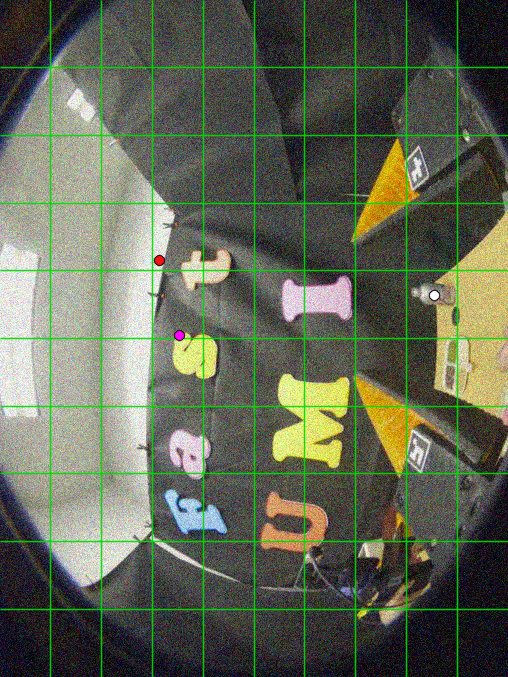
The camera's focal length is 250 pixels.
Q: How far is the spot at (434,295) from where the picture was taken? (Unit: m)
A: 0.459 meters
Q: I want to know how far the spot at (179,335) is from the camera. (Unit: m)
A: 1.025 meters
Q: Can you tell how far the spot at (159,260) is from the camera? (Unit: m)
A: 1.129 meters
